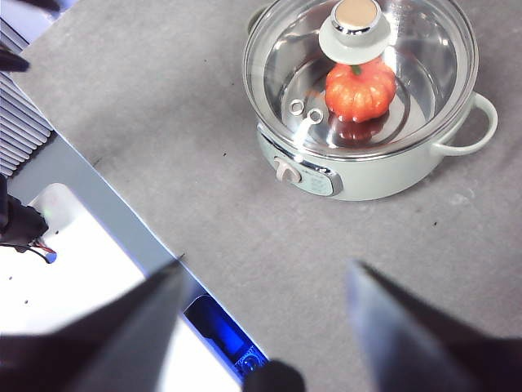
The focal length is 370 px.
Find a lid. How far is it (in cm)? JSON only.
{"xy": [281, 61], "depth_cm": 47.0}
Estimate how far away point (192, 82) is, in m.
0.601
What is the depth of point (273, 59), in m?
0.454
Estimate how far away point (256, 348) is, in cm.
45.4
